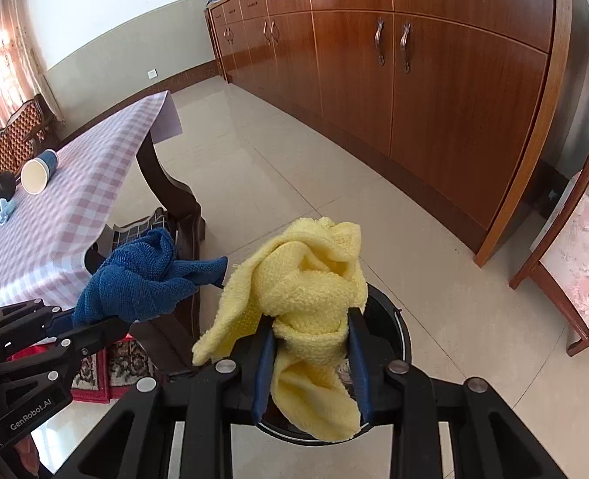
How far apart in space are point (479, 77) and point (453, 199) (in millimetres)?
334

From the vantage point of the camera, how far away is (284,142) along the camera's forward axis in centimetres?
113.4

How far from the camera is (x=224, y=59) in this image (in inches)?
71.71

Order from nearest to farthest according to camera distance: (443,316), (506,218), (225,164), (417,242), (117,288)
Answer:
(117,288)
(506,218)
(443,316)
(417,242)
(225,164)

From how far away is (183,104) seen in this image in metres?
1.877

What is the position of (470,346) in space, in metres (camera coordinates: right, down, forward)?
(0.399, 0.243, 0.479)

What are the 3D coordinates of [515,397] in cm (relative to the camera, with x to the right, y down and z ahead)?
(49.4, 35.6, 36.5)

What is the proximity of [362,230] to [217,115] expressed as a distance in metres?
1.288

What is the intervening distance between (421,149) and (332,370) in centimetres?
69.4

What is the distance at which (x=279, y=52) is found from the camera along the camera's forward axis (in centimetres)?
102.4

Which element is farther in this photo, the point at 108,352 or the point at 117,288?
the point at 108,352

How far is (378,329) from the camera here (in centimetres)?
37.9

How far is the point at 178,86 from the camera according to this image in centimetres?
224.7

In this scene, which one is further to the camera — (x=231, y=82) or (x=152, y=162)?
(x=231, y=82)

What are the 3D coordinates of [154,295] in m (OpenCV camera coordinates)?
(-0.082, 0.032, 0.138)

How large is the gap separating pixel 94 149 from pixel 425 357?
77.4 centimetres

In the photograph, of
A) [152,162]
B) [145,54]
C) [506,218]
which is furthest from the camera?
[145,54]

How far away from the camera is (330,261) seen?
0.379 ft

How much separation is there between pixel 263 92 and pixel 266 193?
94.8 cm

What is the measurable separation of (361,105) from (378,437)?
0.897 meters

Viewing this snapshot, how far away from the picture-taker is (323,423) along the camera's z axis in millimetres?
102

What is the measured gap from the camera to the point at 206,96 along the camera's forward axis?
6.149 feet

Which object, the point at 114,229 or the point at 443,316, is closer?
the point at 443,316
